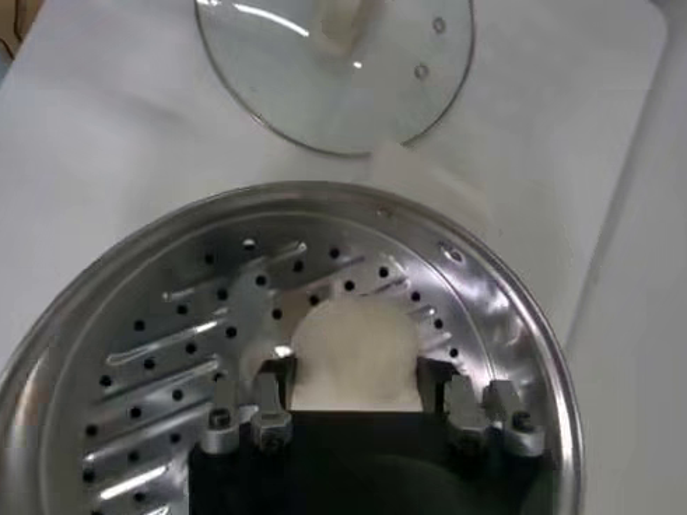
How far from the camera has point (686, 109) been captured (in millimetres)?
488

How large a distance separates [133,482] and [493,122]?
0.449 metres

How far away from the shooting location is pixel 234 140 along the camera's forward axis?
1.370 feet

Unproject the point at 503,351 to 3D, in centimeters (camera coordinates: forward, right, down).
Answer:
(26.9, 9.3, 5.5)

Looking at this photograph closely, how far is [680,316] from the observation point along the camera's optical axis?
0.401m

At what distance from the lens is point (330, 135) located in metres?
0.436

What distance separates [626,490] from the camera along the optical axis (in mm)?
430

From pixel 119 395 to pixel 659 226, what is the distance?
1.631 ft

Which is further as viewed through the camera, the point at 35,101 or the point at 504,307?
the point at 35,101

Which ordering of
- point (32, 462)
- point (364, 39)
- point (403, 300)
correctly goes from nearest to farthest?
point (32, 462), point (403, 300), point (364, 39)

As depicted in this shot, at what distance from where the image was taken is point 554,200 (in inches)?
19.72

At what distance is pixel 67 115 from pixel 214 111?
122 millimetres

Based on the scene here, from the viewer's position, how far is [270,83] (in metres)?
0.424

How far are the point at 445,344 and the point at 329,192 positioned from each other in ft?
0.430

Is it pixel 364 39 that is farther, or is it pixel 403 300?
pixel 364 39

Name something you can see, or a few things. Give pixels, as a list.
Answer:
- bun (354, 357)

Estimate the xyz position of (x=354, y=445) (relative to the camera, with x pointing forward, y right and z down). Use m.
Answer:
(0.149, 0.004, 0.061)

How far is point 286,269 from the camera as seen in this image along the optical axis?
0.281m
